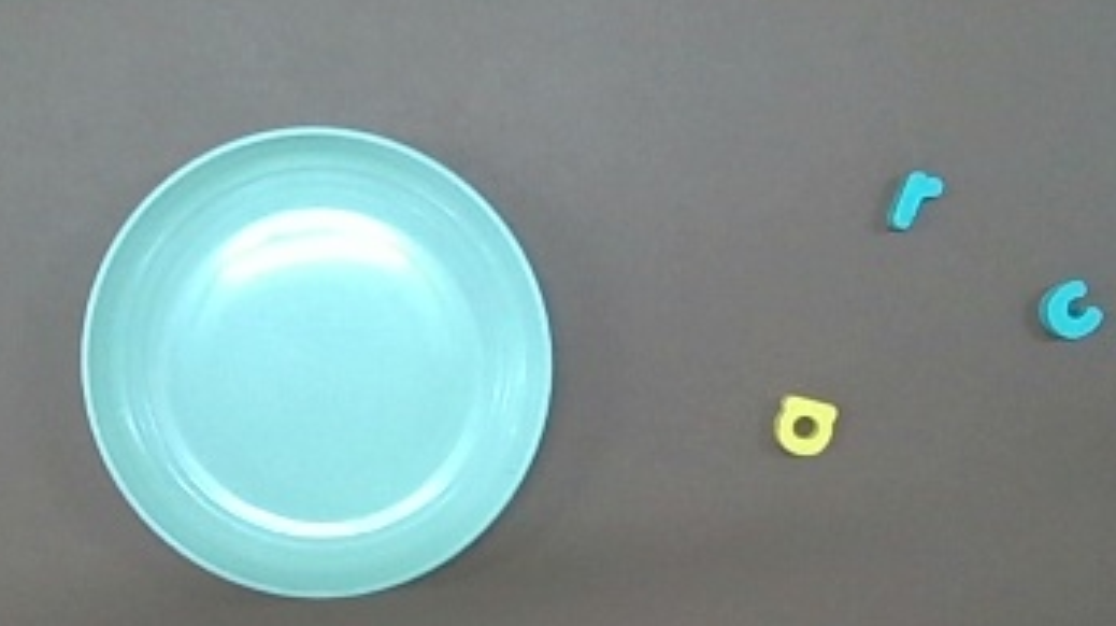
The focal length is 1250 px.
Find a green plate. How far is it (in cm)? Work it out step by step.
Position in the image: (314, 337)
Edge pixels: (82, 363), (549, 363)
Size in pixels = 549 - 82 = 467 px
Actual size ~ 19.7 cm
Distance = focal length * actual size / size in pixels = 1250 * 19.7 / 467 = 52.7 cm
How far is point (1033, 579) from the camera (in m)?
0.574
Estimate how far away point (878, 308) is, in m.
0.553
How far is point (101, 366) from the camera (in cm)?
52.8
